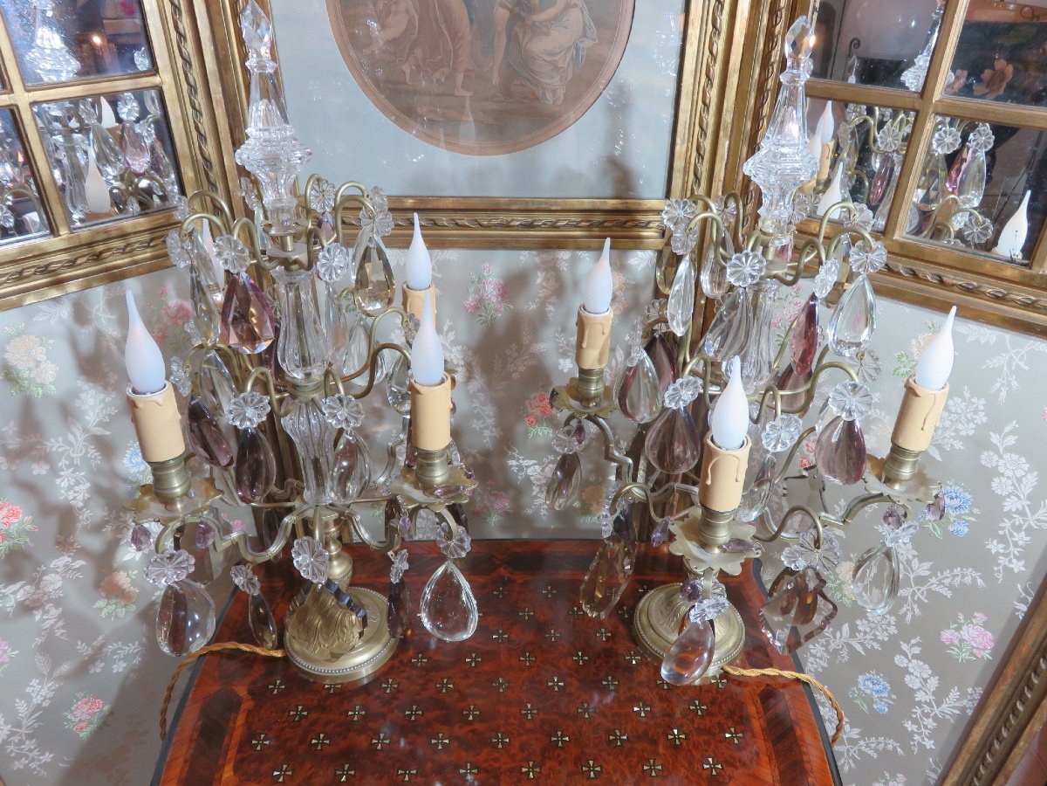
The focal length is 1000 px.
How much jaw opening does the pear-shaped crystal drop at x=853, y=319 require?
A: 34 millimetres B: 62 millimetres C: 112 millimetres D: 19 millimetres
A
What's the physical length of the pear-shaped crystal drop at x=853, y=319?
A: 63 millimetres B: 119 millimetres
A
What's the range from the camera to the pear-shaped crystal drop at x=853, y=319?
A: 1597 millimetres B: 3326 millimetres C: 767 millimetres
C
